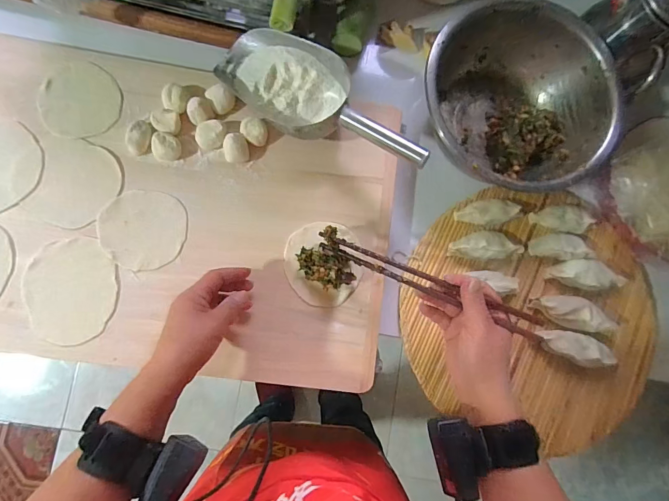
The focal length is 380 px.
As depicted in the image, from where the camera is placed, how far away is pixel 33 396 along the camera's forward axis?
111.0 centimetres

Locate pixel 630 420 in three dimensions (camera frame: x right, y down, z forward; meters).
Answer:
(1.041, 0.600, 1.346)

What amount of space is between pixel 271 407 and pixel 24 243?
2.595ft

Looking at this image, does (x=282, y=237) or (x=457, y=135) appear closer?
(x=282, y=237)

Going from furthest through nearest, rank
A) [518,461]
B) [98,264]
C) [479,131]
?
[479,131] > [98,264] > [518,461]

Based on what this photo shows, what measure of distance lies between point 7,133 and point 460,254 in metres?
0.56

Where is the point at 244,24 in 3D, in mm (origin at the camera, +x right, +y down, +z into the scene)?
(-121, -302, 509)

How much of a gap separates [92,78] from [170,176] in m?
0.15

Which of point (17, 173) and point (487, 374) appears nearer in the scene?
point (487, 374)

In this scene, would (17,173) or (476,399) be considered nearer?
(476,399)

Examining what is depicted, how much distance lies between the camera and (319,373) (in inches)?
17.46

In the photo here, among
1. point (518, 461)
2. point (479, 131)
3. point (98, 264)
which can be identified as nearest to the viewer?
point (518, 461)

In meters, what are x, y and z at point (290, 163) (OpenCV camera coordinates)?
(-0.056, -0.109, 0.473)

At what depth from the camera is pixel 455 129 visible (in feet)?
1.75

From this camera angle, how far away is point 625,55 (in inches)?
19.81

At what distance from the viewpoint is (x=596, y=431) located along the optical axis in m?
0.48

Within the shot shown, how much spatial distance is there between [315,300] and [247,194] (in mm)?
153

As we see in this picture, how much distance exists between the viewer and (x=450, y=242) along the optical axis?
49.1 centimetres

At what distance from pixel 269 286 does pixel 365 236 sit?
0.13m

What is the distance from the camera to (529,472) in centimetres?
33.3

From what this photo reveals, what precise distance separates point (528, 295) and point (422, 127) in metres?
0.26

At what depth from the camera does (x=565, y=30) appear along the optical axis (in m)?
0.49

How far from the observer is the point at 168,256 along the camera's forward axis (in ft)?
1.43
